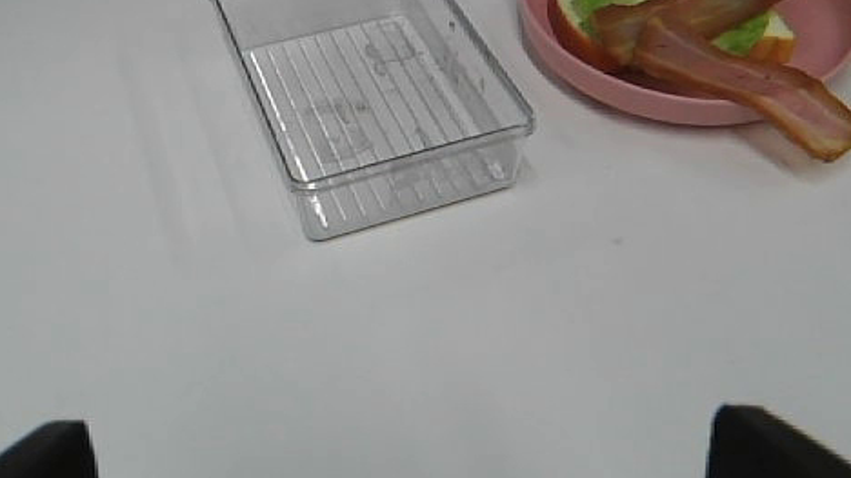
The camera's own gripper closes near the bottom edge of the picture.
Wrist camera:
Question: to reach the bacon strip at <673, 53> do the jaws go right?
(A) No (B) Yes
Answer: (B) Yes

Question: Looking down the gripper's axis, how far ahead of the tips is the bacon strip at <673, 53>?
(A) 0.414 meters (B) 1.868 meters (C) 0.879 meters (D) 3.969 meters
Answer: (A) 0.414 meters

